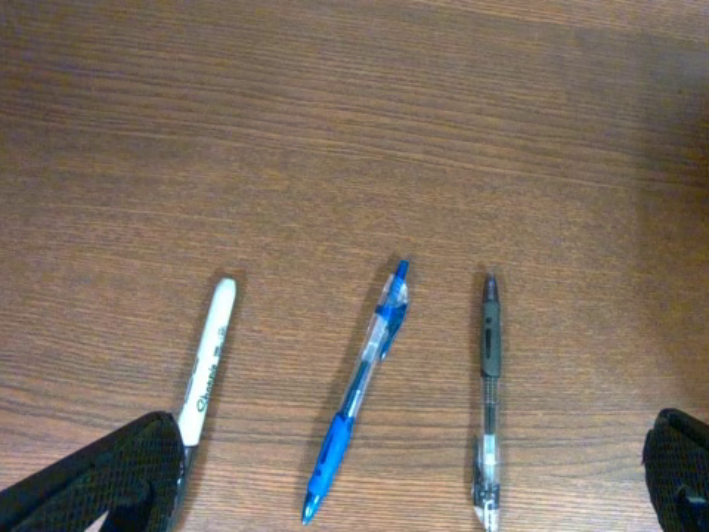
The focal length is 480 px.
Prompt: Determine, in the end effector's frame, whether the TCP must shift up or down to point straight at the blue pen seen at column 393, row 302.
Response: down

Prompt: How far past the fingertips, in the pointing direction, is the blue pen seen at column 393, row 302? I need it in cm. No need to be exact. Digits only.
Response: 16

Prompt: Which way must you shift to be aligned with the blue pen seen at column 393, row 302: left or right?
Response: left

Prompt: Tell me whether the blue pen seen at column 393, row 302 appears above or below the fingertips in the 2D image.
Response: above

